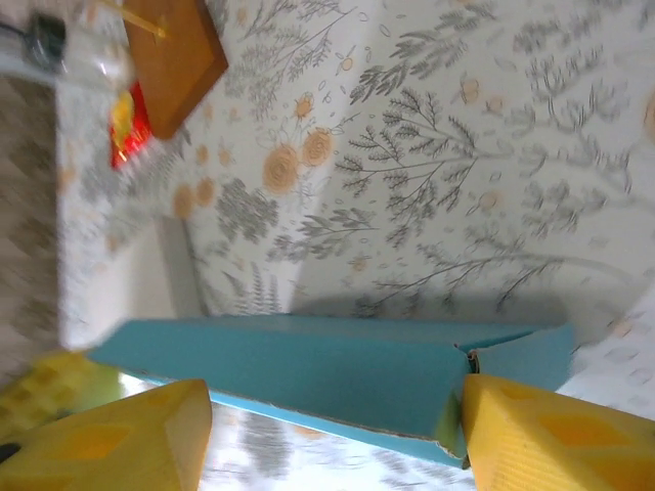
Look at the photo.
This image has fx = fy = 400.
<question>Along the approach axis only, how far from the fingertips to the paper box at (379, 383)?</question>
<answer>About 1.0 cm.</answer>
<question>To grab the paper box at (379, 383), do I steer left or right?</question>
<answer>Right.</answer>
